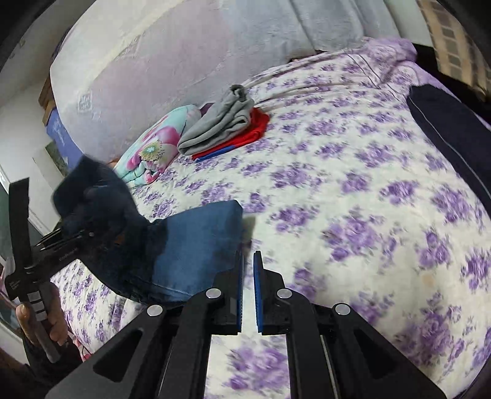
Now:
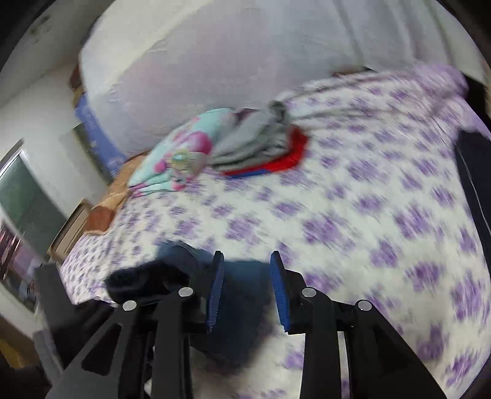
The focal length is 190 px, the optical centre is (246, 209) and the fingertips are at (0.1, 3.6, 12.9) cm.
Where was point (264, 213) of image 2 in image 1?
[234, 176]
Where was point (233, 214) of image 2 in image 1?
[205, 185]
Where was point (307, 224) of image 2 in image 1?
[275, 175]
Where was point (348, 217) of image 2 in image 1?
[313, 162]
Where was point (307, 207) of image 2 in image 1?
[273, 163]
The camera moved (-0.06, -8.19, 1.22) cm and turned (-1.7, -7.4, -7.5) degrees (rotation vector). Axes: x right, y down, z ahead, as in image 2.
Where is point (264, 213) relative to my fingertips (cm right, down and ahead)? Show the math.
Match in image 1: (234, 176)
Lens distortion: small
With the camera's turn undone = (234, 176) rotated by (1.7, 7.4, 7.5) degrees = (263, 170)
Parallax in y = 170 − 213 = -43 px
Pixels from centre = 170 − 209 = -39 px
Depth = (focal length × move down − pixels from centre × move ahead) / parallax = (190 × (-8.19) − (-39) × 1.22) / (-43) = (-1556.1 − (-47.58)) / (-43) = -1508.52 / (-43) = 35.1 cm
Right of the camera = (x − centre x) × depth / focal length = (264 − 246) × 35.1 / 190 = 3.3 cm
Down from the camera = (y − centre y) × depth / focal length = (213 − 209) × 35.1 / 190 = 0.7 cm
Offset = (right, down, depth) − fingertips = (3.3, 0.7, 35.1) − (0.1, 3.6, 12.9) = (3.2, -2.9, 22.2) cm
Would the fingertips close on that exact spot? no
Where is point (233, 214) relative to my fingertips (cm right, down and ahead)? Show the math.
Match in image 1: (205, 185)
Lens distortion: small
With the camera's turn undone = (205, 185) rotated by (1.7, 7.4, 7.5) degrees = (234, 176)
Parallax in y = 176 − 214 = -38 px
Pixels from centre = 176 − 209 = -33 px
Depth = (focal length × move down − pixels from centre × move ahead) / parallax = (190 × (-8.19) − (-33) × 1.22) / (-38) = (-1556.1 − (-40.26)) / (-38) = -1515.84 / (-38) = 39.9 cm
Right of the camera = (x − centre x) × depth / focal length = (233 − 246) × 39.9 / 190 = -2.7 cm
Down from the camera = (y − centre y) × depth / focal length = (214 − 209) × 39.9 / 190 = 1.1 cm
Offset = (right, down, depth) − fingertips = (-2.7, 1.1, 39.9) − (0.1, 3.6, 12.9) = (-2.8, -2.5, 27.0) cm
Would the fingertips close on that exact spot? no
